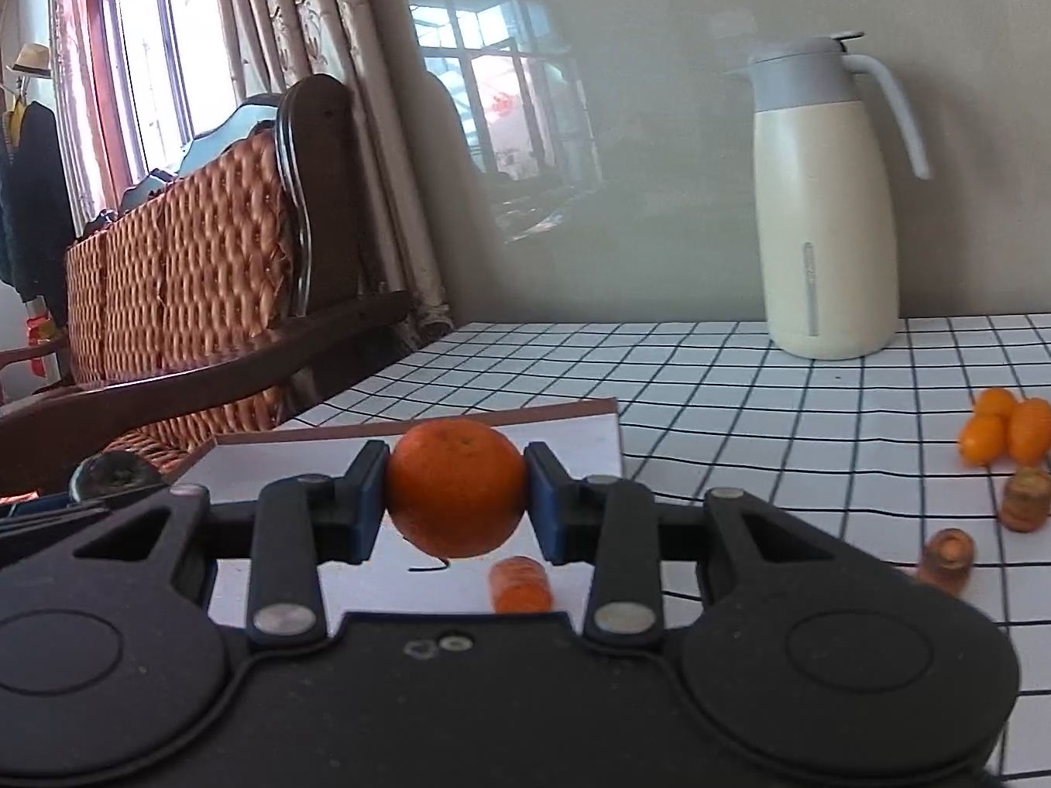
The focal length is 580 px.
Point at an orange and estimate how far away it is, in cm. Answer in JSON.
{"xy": [456, 486], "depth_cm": 11.1}
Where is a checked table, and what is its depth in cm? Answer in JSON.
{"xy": [743, 397], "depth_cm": 41.1}
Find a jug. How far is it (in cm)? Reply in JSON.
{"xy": [829, 202], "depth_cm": 38.6}
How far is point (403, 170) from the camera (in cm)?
81.2
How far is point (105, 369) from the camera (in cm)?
137.5
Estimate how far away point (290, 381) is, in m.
0.757
